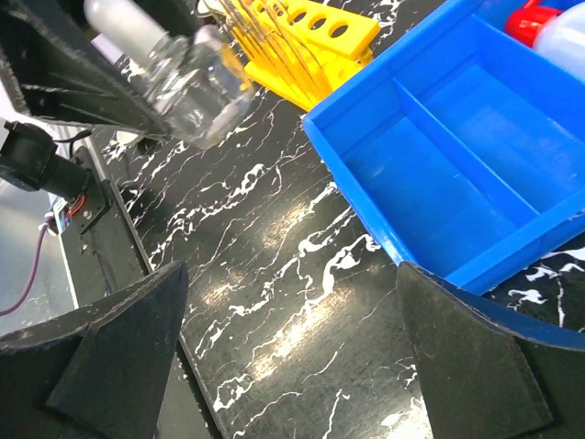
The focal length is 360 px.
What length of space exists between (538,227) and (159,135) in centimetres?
23.7

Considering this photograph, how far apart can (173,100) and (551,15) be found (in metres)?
0.31

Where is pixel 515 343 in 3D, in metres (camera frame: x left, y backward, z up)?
(-0.044, -0.069, -0.024)

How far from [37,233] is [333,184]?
1.929 feet

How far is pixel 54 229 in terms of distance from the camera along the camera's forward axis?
63.7 cm

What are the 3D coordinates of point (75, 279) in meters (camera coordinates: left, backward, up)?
(0.332, -0.548, -0.092)

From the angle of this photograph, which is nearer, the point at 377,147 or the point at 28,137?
the point at 377,147

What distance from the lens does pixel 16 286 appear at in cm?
62.7

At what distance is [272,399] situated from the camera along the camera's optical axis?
33.4 centimetres

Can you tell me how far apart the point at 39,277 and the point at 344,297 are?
545 millimetres

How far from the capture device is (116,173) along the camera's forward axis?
61.0 cm

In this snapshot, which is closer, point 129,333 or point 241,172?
point 129,333

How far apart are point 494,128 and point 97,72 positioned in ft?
1.04

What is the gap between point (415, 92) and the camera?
0.35 meters

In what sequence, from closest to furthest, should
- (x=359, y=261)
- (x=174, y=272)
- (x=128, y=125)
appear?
(x=174, y=272)
(x=128, y=125)
(x=359, y=261)

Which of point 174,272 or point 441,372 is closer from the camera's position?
point 441,372

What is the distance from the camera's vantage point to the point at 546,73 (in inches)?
10.63

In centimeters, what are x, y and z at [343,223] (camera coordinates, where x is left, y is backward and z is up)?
(-5.1, -36.7, -0.4)

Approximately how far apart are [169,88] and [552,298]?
0.991 feet

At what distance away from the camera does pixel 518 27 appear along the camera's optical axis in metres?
0.31

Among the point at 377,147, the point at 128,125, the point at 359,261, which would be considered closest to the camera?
the point at 128,125

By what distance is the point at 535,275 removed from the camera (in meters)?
0.27

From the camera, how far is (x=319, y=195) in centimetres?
39.4
